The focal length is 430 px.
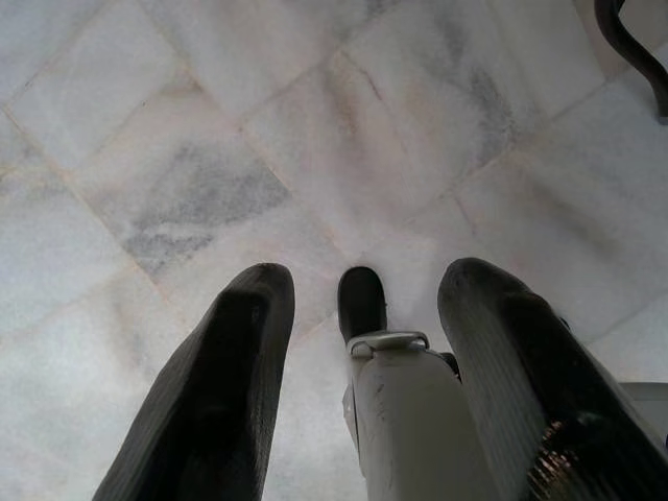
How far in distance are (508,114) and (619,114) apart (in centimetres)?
17.6

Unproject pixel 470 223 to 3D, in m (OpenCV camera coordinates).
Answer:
(0.206, -0.042, 0.660)

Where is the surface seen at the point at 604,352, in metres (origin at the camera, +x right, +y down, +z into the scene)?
(0.422, 0.160, 0.668)

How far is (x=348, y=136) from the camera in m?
0.657

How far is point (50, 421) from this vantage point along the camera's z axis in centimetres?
65.6

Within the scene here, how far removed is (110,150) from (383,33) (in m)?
0.461

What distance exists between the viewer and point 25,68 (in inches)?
25.79

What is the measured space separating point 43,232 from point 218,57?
1.255ft

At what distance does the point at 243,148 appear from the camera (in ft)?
2.146

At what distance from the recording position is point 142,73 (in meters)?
0.654

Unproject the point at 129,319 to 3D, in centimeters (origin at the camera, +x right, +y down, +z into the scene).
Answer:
(-32.0, 10.6, 65.4)

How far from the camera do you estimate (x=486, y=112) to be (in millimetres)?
661

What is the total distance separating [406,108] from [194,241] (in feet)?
1.270

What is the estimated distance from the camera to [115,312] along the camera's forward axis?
2.146 feet

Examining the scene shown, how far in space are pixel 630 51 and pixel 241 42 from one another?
1.767 feet

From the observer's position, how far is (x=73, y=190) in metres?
0.654

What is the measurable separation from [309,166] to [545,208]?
0.374 metres

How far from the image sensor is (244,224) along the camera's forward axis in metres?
0.654
